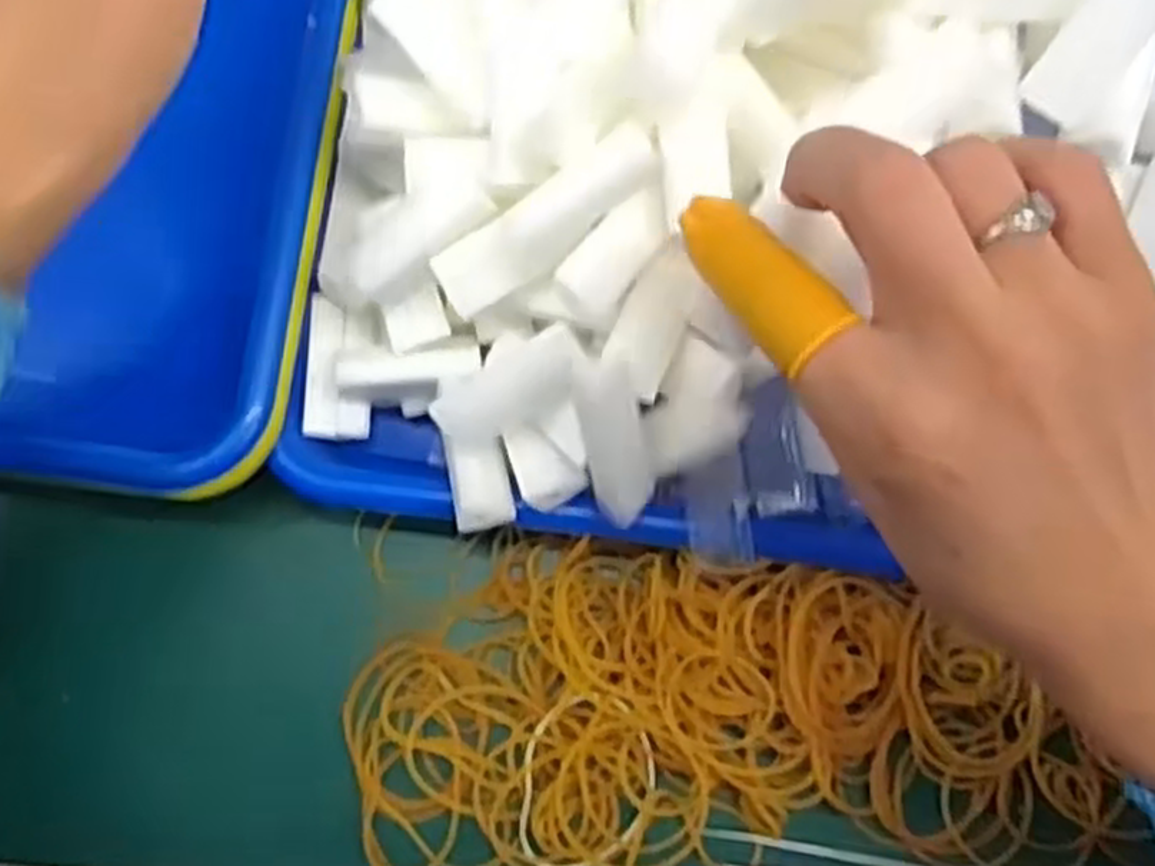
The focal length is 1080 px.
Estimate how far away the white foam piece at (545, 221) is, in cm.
30.1
